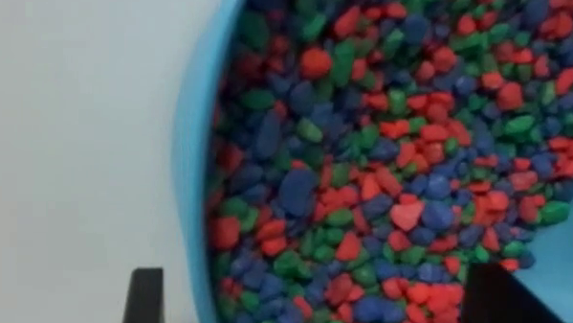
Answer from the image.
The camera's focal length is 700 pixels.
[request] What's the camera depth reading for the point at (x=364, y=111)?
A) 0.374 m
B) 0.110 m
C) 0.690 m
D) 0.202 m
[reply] D
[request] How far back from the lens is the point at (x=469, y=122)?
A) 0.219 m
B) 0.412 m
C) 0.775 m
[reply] A
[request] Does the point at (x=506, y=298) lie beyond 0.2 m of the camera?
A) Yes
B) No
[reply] B
